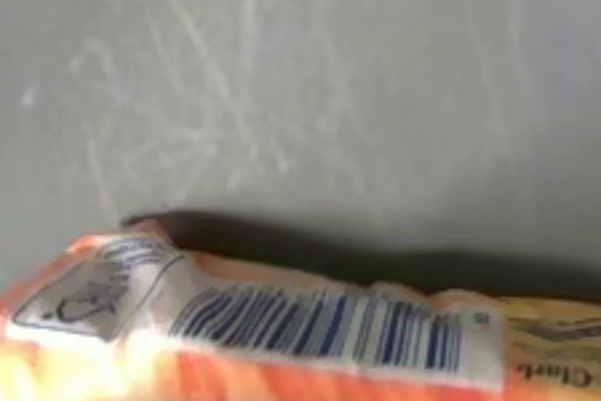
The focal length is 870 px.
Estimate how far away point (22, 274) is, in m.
0.10
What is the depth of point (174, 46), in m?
0.10
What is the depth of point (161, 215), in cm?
9.9
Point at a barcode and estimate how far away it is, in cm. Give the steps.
Location: (356, 327)
Opposite edges: (188, 306), (492, 348)
Apparent size = sqrt((492 - 188)**2 + (348 - 306)**2) = 307 px
Actual size ~ 2.6 cm
Distance = focal length * actual size / apparent size = 870 * 2.6 / 307 = 7.4 cm
